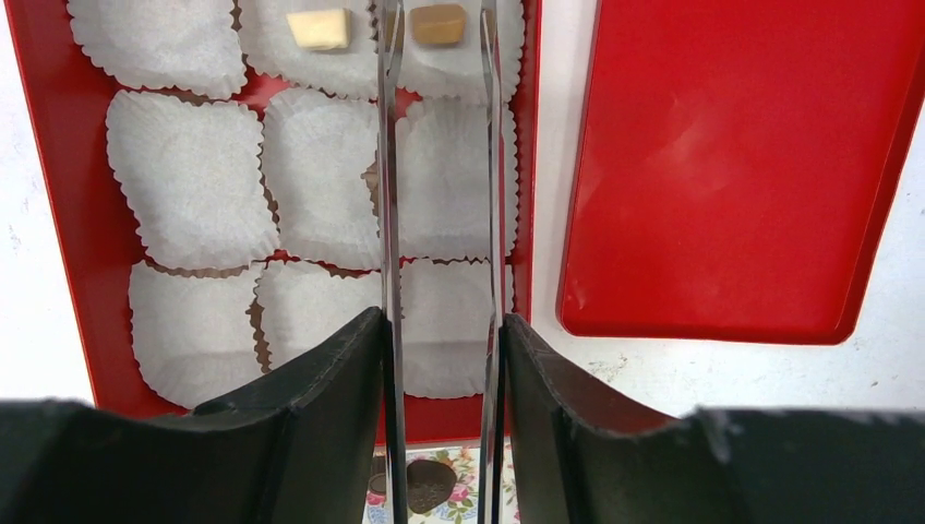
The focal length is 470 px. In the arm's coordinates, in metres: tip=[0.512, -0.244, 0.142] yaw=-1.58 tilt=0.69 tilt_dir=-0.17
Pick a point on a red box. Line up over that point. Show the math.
Red box: pixel (69, 87)
Where the gripper would land: (425, 257)
Error right in the image ~ -0.151 m
Error up in the image ~ 0.081 m
Image right, in the arm's axes = (cos(yaw), sin(yaw)) = (cos(-1.58), sin(-1.58)) = (-0.009, -1.000)
Image up, in the arm's axes = (-sin(yaw), cos(yaw)) = (1.000, -0.009)
Move = error right * image right + error up * image up = -0.151 * (-0.009, -1.000) + 0.081 * (1.000, -0.009) = (0.082, 0.150) m
New position = tip + move = (0.512, -0.244) + (0.082, 0.150) = (0.594, -0.094) m
Length of the move = sqrt(0.082**2 + 0.150**2) = 0.171 m
Lined up already (within 0.02 m)? 0.171 >= 0.02, so no
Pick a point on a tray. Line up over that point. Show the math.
Tray: pixel (753, 103)
Where the gripper would land: (425, 257)
Error right in the image ~ 0.187 m
Error up in the image ~ 0.086 m
Image right, in the arm's axes = (cos(yaw), sin(yaw)) = (cos(-1.58), sin(-1.58)) = (-0.009, -1.000)
Image up, in the arm's axes = (-sin(yaw), cos(yaw)) = (1.000, -0.009)
Move = error right * image right + error up * image up = 0.187 * (-0.009, -1.000) + 0.086 * (1.000, -0.009) = (0.084, -0.188) m
New position = tip + move = (0.512, -0.244) + (0.084, -0.188) = (0.596, -0.432) m
Length of the move = sqrt(0.084**2 + (-0.188)**2) = 0.206 m
Lined up already (within 0.02 m)? 0.206 >= 0.02, so no
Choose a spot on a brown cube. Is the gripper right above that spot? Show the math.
Brown cube: pixel (441, 26)
Where the gripper would land: (425, 257)
Error right in the image ~ 0.007 m
Error up in the image ~ 0.112 m
Image right, in the arm's axes = (cos(yaw), sin(yaw)) = (cos(-1.58), sin(-1.58)) = (-0.009, -1.000)
Image up, in the arm's axes = (-sin(yaw), cos(yaw)) = (1.000, -0.009)
Move = error right * image right + error up * image up = 0.007 * (-0.009, -1.000) + 0.112 * (1.000, -0.009) = (0.112, -0.008) m
New position = tip + move = (0.512, -0.244) + (0.112, -0.008) = (0.624, -0.252) m
Length of the move = sqrt(0.112**2 + (-0.008)**2) = 0.112 m
Lined up (within 0.02 m)? 0.112 >= 0.02, so no
